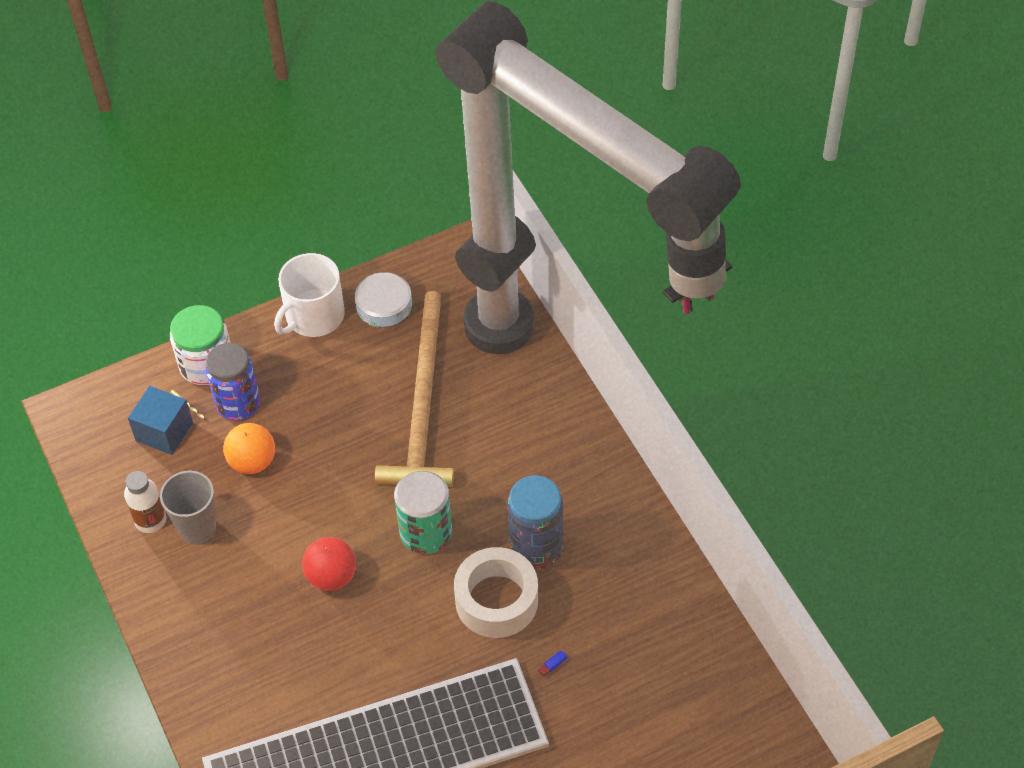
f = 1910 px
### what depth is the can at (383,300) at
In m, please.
2.87 m.

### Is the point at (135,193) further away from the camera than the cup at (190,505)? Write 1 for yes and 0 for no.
1

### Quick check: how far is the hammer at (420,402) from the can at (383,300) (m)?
0.19 m.

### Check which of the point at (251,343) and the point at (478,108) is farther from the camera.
The point at (251,343).

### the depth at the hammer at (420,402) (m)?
2.78 m.

